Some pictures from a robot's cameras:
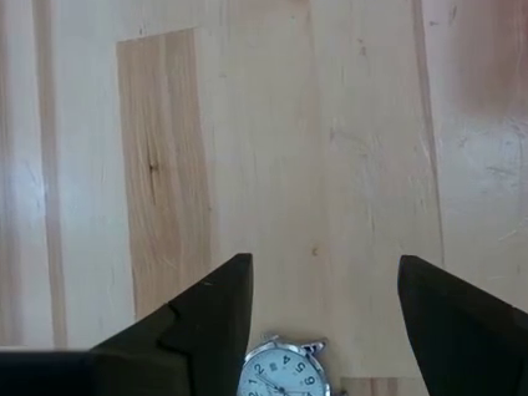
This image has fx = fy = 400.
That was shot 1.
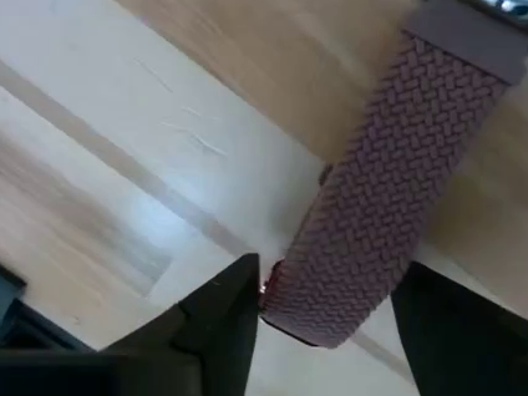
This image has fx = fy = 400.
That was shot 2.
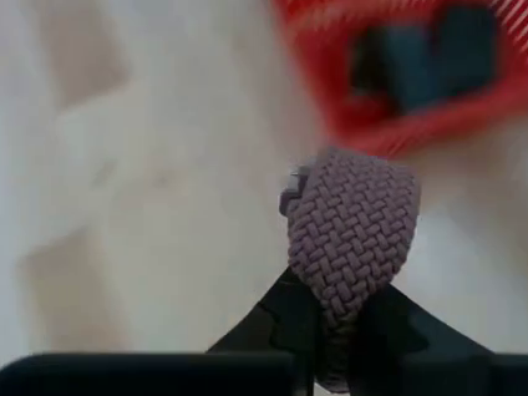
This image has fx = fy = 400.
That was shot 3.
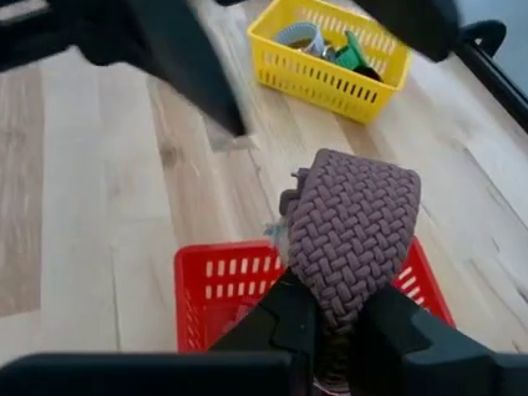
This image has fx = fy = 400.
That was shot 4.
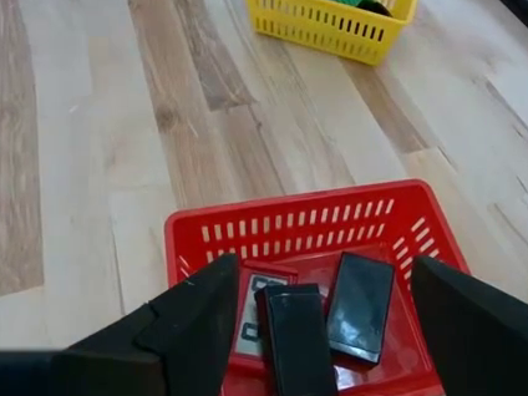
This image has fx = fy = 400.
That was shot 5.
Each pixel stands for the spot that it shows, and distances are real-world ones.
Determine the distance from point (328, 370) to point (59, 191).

21.5 cm

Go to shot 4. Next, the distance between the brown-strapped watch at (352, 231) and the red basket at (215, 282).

18.1 cm

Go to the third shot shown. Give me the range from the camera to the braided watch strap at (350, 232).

8.4 cm

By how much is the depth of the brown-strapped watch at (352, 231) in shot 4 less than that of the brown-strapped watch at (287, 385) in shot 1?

7.3 cm

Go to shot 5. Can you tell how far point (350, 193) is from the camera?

22.9 cm

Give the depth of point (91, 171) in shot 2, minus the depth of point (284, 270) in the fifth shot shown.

-14.5 cm

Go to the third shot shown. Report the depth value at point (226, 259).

20.4 cm

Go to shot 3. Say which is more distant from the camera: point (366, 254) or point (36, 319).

point (36, 319)

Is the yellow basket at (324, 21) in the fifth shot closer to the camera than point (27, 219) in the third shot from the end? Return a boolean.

false

